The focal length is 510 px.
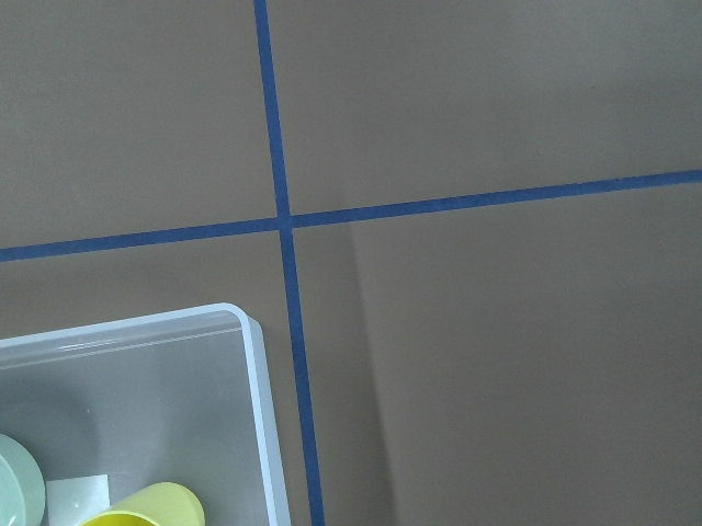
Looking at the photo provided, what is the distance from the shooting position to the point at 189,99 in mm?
401

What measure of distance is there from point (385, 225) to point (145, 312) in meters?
0.196

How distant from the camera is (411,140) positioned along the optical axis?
403mm

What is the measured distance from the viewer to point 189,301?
0.388 meters

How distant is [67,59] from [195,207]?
15.8 cm

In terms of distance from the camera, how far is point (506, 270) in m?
0.397

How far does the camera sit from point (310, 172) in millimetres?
399

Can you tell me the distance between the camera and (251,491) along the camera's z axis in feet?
1.240

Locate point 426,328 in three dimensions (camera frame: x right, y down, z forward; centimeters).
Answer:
(5.7, 4.8, 39.1)

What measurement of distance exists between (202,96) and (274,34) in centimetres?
7.7

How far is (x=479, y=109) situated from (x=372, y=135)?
89 millimetres

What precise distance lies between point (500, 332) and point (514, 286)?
37mm

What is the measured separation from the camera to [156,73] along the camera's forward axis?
1.320ft

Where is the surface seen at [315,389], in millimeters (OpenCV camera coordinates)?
(-27, 93, 386)

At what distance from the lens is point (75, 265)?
1.275ft

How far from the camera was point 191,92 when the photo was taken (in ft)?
1.319

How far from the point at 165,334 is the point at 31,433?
12.1 cm

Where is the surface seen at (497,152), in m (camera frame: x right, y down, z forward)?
(0.115, -0.090, 0.404)
